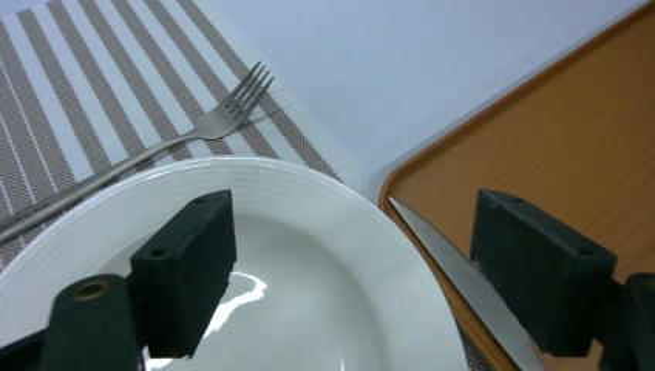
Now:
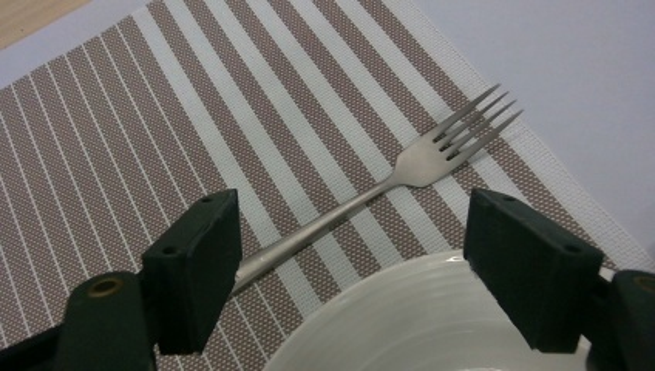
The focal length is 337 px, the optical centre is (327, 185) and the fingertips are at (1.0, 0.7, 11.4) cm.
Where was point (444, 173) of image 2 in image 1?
[231, 129]
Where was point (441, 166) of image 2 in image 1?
[229, 123]
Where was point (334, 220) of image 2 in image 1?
[140, 161]
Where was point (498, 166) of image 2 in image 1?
[273, 124]
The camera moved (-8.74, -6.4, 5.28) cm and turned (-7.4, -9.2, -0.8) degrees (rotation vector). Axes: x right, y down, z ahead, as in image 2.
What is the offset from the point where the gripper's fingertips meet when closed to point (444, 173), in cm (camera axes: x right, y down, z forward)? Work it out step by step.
Same point in image 1: (231, 129)
Lens distortion: small
Without the rotation = (231, 129) rotated by (7.4, 9.2, 0.8) degrees = (287, 85)
Shift in x = 287 - 444 = -157 px
Pixels from centre = 287 - 327 = -40 px
Depth = (focal length · move right - pixels from centre · move ahead) / shift = (337 · (-8.74) - (-40) · 5.28) / (-157) = (-2945.38 - (-211.2)) / (-157) = -2734.18 / (-157) = 17.4 cm
Right of the camera = (x - centre x) · depth / focal length = (444 - 327) · 17.4 / 337 = 6.0 cm
Down from the camera = (y - centre y) · depth / focal length = (173 - 185) · 17.4 / 337 = -0.6 cm
Offset = (right, down, depth) - fingertips = (6.0, -0.6, 17.4) - (1.0, 0.7, 11.4) = (5.0, -1.3, 6.0) cm
Would the fingertips close on that exact spot? no
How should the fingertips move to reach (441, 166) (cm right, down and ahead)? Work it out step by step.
Same point in image 1: (229, 123)
Lens distortion: small
Without the rotation = (229, 123) rotated by (7.4, 9.2, 0.8) degrees = (285, 78)
Shift in x = 285 - 441 = -156 px
Pixels from centre = 285 - 327 = -42 px
Depth = (focal length · move right - pixels from centre · move ahead) / shift = (337 · (-8.74) - (-42) · 5.28) / (-156) = (-2945.38 - (-221.76)) / (-156) = -2723.62 / (-156) = 17.5 cm
Right of the camera = (x - centre x) · depth / focal length = (441 - 327) · 17.5 / 337 = 5.9 cm
Down from the camera = (y - centre y) · depth / focal length = (166 - 185) · 17.5 / 337 = -1.0 cm
Offset = (right, down, depth) - fingertips = (5.9, -1.0, 17.5) - (1.0, 0.7, 11.4) = (4.9, -1.7, 6.1) cm
Would the fingertips close on that exact spot? no
